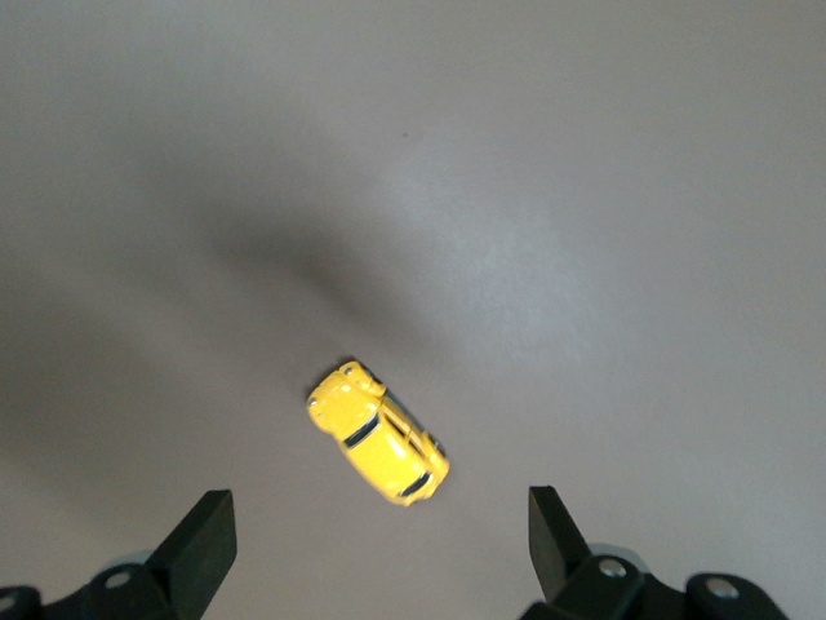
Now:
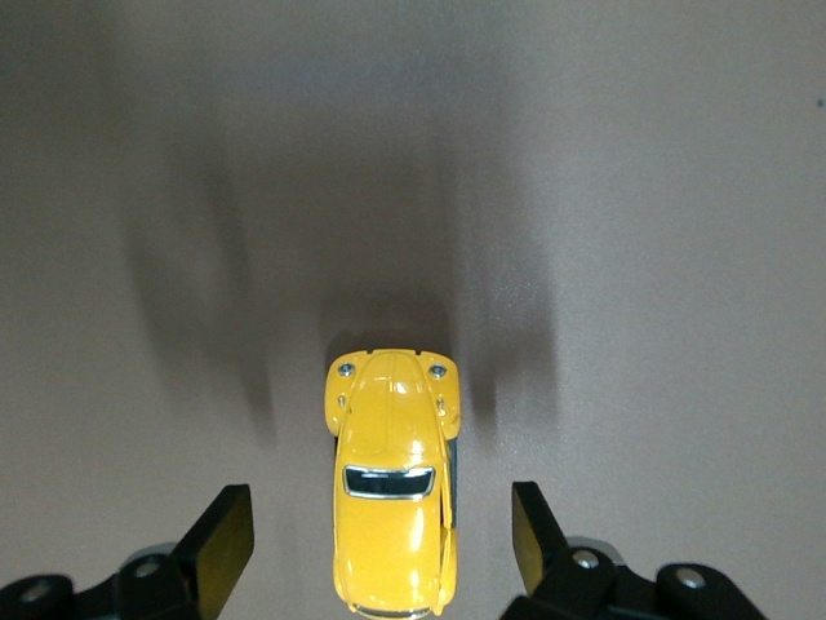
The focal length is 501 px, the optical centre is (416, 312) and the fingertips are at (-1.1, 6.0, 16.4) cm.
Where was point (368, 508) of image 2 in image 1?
[362, 448]
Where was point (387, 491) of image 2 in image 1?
[364, 435]
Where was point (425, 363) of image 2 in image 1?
[342, 371]
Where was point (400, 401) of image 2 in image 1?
[343, 396]
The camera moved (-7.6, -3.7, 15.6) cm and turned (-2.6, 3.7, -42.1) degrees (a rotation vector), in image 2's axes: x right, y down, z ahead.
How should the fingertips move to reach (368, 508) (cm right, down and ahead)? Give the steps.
In image 1: (362, 448)
Lens distortion: small
With the camera's turn undone = (362, 448) rotated by (2.6, -3.7, 42.1) degrees = (262, 345)
Disparity in y = 345 - 508 = -163 px
Pixels from centre = 345 - 312 = 33 px
Depth = (focal length * move down - pixels from centre * move ahead) / disparity = (501 * (-3.7) - 33 * 15.6) / (-163) = (-1853.7 - 514.8) / (-163) = -2368.5 / (-163) = 14.5 cm
Right of the camera = (x - centre x) * depth / focal length = (368 - 416) * 14.5 / 501 = -1.4 cm
Down from the camera = (y - centre y) * depth / focal length = (508 - 312) * 14.5 / 501 = 5.7 cm
From the fingertips = (right, down, depth) - fingertips = (-1.4, 5.7, 14.5) - (-1.1, 6.0, 16.4) = (-0.3, -0.3, -1.9) cm
Between the fingers? yes
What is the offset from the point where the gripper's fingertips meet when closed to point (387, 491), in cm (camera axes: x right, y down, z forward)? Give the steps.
In image 1: (364, 435)
Lens distortion: small
With the camera's turn undone = (364, 435) rotated by (2.6, -3.7, 42.1) degrees = (273, 336)
Disparity in y = 336 - 491 = -155 px
Pixels from centre = 336 - 312 = 24 px
Depth = (focal length * move down - pixels from centre * move ahead) / disparity = (501 * (-3.7) - 24 * 15.6) / (-155) = (-1853.7 - 374.4) / (-155) = -2228.1 / (-155) = 14.4 cm
Right of the camera = (x - centre x) * depth / focal length = (387 - 416) * 14.4 / 501 = -0.8 cm
Down from the camera = (y - centre y) * depth / focal length = (491 - 312) * 14.4 / 501 = 5.1 cm
From the fingertips = (right, down, depth) - fingertips = (-0.8, 5.1, 14.4) - (-1.1, 6.0, 16.4) = (0.3, -0.9, -2.0) cm
Between the fingers? maybe
